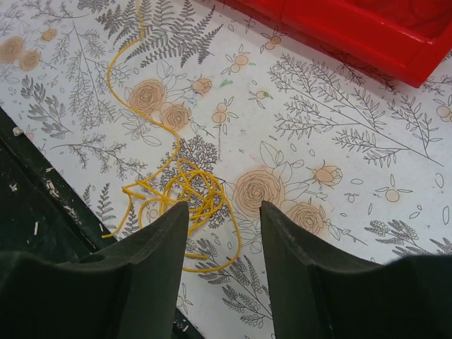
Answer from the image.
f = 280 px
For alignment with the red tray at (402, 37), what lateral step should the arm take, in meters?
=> 0.120 meters to the right
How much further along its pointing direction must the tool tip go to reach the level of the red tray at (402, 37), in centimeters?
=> 10.8 centimeters
